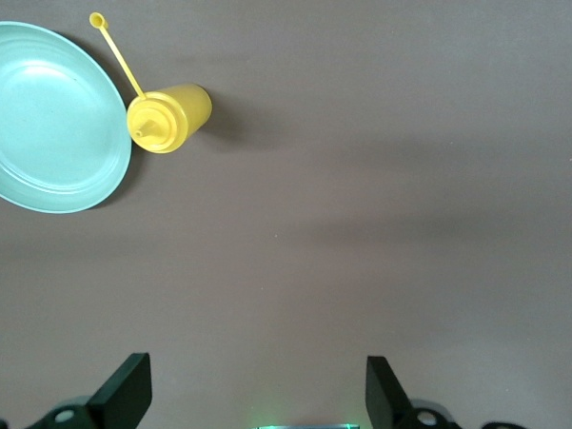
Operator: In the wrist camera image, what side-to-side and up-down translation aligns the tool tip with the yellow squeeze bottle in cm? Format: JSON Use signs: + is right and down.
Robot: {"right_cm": -7.9, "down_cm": -13.1}
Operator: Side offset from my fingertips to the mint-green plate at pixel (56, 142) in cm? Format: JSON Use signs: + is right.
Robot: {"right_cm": -25.0}
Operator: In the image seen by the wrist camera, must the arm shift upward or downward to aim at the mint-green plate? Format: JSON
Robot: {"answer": "up"}
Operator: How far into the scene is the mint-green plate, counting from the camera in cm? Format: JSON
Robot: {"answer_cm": 42.0}
